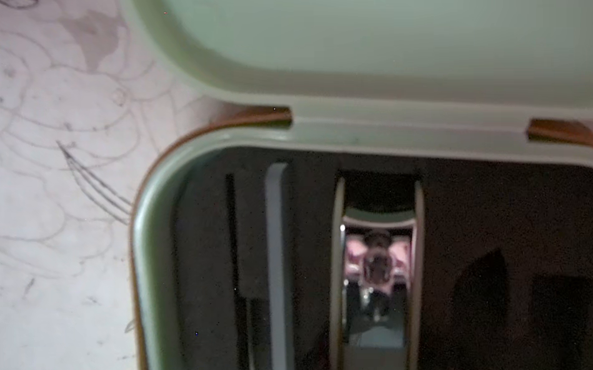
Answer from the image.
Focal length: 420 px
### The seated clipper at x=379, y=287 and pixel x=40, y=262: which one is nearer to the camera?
The seated clipper at x=379, y=287

